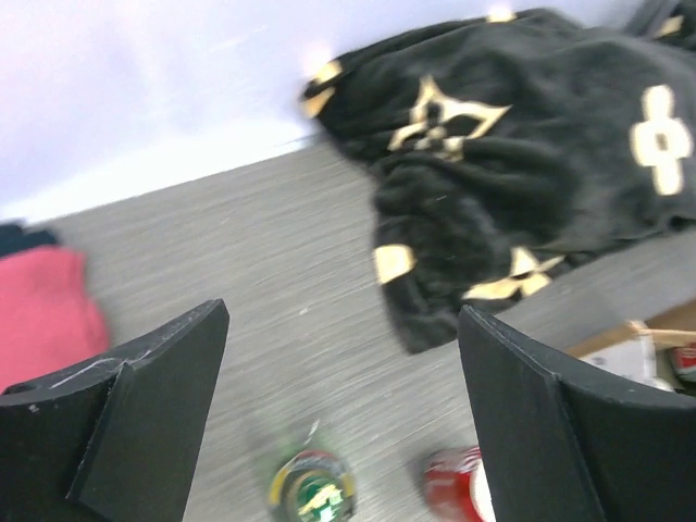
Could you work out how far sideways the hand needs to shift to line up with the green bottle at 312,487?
left: 1.6 centimeters
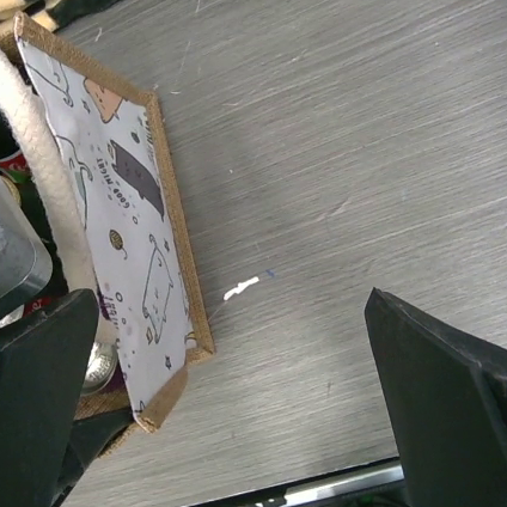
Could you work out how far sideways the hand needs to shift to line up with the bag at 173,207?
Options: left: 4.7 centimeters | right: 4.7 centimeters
left: 4.7 centimeters
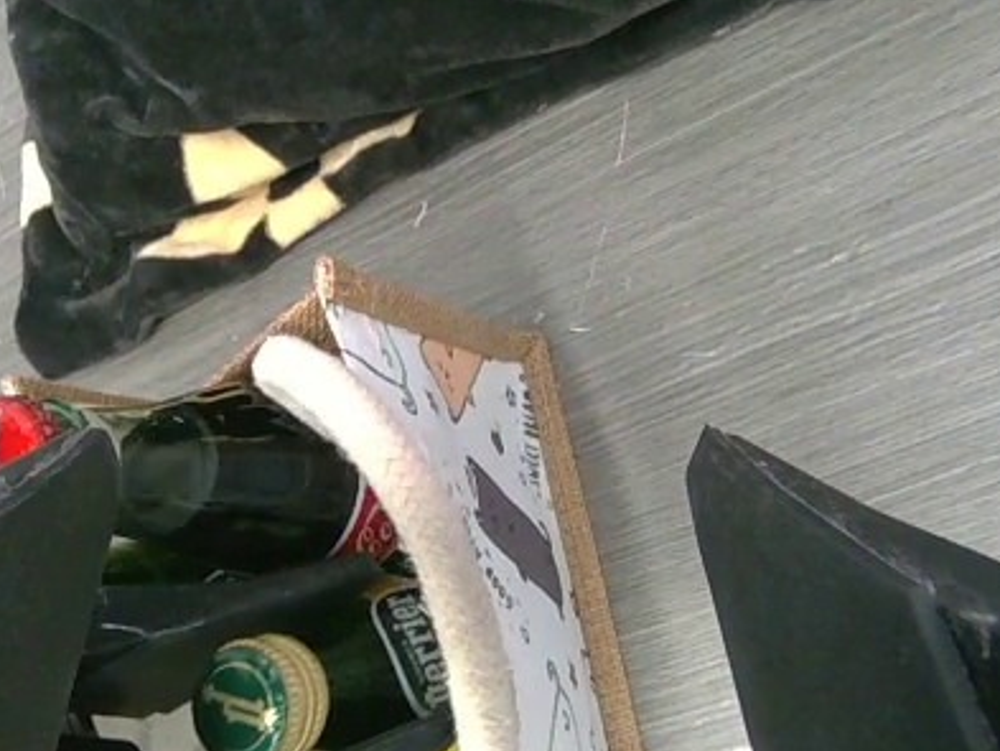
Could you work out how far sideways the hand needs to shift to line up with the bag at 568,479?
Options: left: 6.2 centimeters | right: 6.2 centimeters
right: 6.2 centimeters
